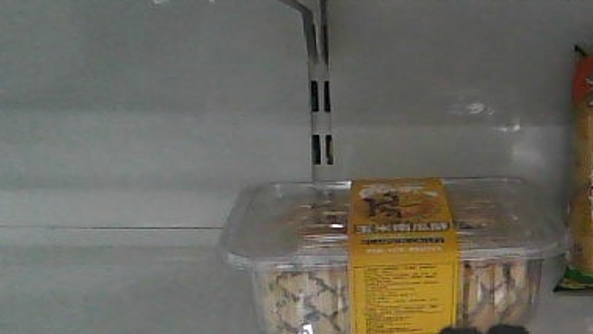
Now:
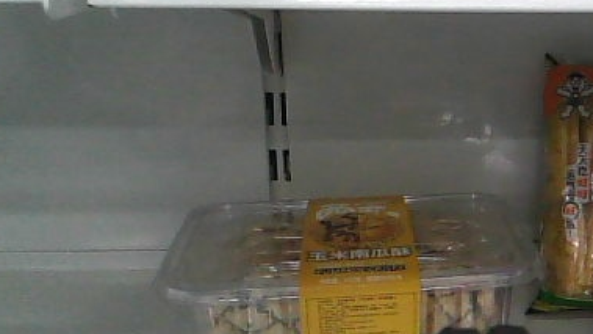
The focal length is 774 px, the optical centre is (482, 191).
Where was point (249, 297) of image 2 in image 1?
[302, 264]
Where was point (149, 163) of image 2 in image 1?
[202, 146]
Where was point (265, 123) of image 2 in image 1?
[310, 109]
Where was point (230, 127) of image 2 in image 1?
[278, 113]
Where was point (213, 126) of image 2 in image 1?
[262, 111]
